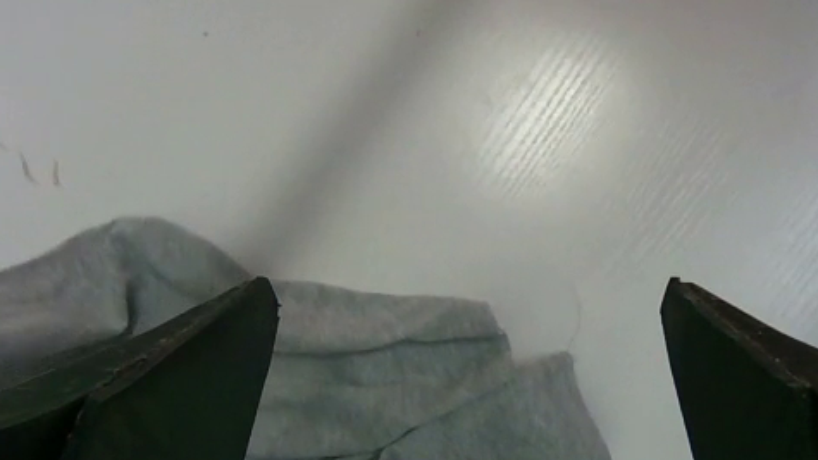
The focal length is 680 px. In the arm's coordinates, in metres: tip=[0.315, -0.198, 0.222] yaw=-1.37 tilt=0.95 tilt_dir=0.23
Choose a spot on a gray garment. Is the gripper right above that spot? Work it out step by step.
Gray garment: pixel (405, 435)
Where the gripper would land: (501, 277)
Error right in the picture ≈ -0.051 m
Error up in the picture ≈ -0.079 m
Picture right, in the arm's axes = (cos(yaw), sin(yaw)) = (cos(-1.37), sin(-1.37)) = (0.199, -0.980)
Picture up, in the arm's axes = (-sin(yaw), cos(yaw)) = (0.980, 0.199)
Move = error right * picture right + error up * picture up = -0.051 * (0.199, -0.980) + (-0.079) * (0.980, 0.199) = (-0.088, 0.034) m
Goal = tip + move = (0.315, -0.198) + (-0.088, 0.034) = (0.227, -0.164) m
Distance to move = sqrt((-0.088)^2 + 0.034^2) = 0.094 m
Lined up (within 0.02 m)? 0.094 >= 0.02, so no
